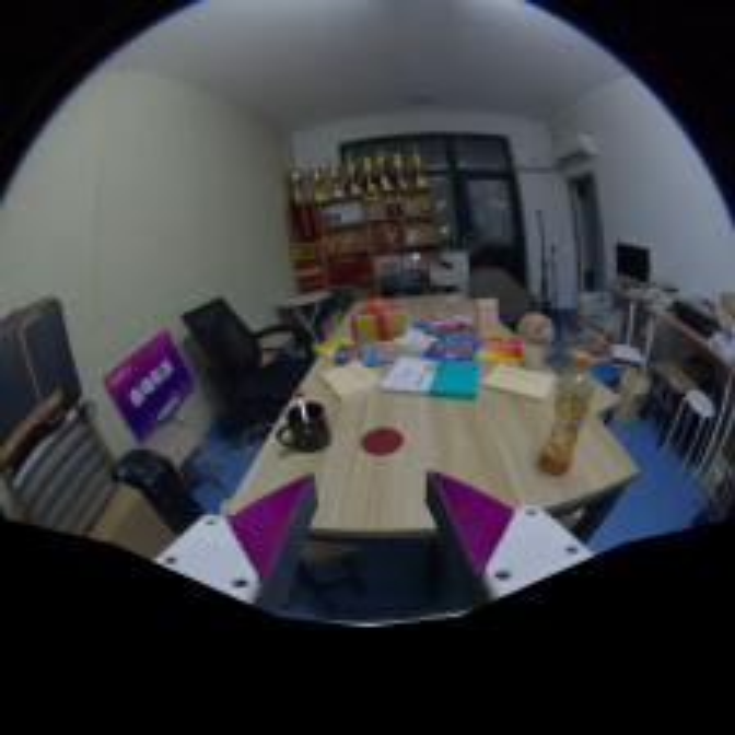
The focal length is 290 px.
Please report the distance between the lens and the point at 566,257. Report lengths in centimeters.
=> 315.1
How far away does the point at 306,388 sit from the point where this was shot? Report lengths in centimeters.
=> 89.6
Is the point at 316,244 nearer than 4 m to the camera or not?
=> Yep
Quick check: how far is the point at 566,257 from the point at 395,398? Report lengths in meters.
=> 4.000
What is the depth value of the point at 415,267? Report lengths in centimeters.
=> 334.1
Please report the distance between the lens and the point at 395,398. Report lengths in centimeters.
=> 77.4
